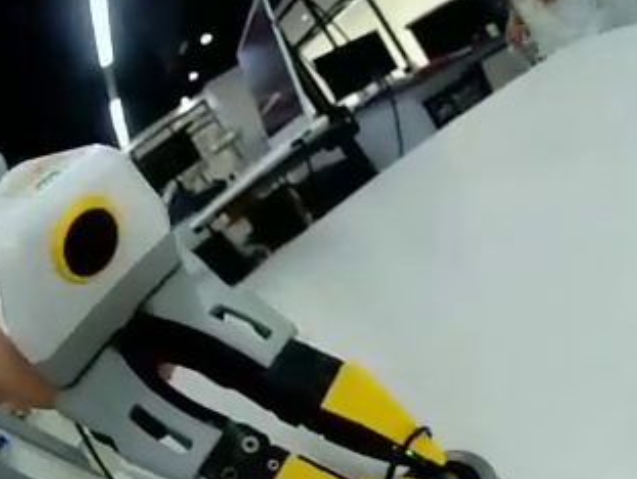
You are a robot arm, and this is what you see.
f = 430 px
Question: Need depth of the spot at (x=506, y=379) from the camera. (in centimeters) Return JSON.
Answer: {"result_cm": 17.4}

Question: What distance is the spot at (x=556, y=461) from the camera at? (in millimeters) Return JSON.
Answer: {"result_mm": 123}

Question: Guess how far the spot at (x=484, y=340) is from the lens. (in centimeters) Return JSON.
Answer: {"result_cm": 20.7}

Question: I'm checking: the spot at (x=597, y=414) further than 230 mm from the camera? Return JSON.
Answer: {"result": false}

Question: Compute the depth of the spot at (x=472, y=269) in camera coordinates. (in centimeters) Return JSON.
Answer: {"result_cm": 27.4}

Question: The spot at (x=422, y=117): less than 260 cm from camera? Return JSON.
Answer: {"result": true}

